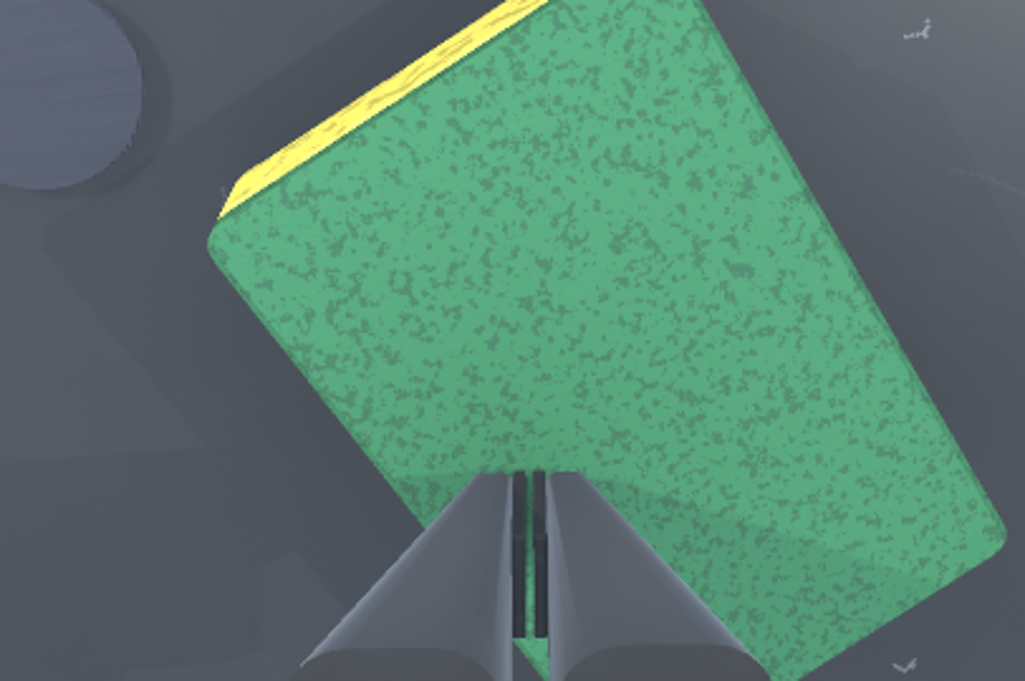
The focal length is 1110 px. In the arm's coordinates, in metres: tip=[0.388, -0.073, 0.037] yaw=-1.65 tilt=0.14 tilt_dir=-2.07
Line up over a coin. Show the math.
Coin: at (31, 84)
Going straight down, the gripper lands at: (528, 509)
Gap right in the image ≈ -0.056 m
Gap up in the image ≈ 0.049 m
Image right, in the arm's axes = (cos(yaw), sin(yaw)) = (cos(-1.65), sin(-1.65)) = (-0.079, -0.997)
Image up, in the arm's axes = (-sin(yaw), cos(yaw)) = (0.997, -0.079)
Move = gap right × image right + gap up × image up = -0.056 × (-0.079, -0.997) + 0.049 × (0.997, -0.079) = (0.053, 0.052) m
New position = tip + move = (0.388, -0.073) + (0.053, 0.052) = (0.441, -0.021) m
Length of the move = √(0.053² + 0.052²) = 0.074 m
Lined up to begin with (within 0.02 m)? 0.074 ≥ 0.02, so no
